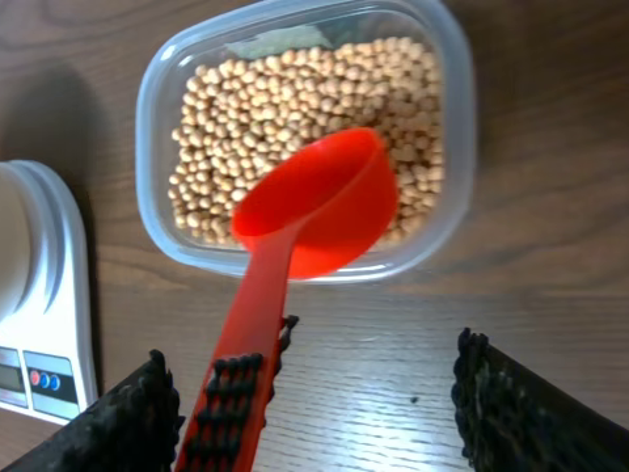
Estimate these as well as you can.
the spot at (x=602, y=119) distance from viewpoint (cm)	19
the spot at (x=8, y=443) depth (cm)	40
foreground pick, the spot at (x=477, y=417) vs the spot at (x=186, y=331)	spot at (x=477, y=417)
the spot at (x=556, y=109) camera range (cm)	20
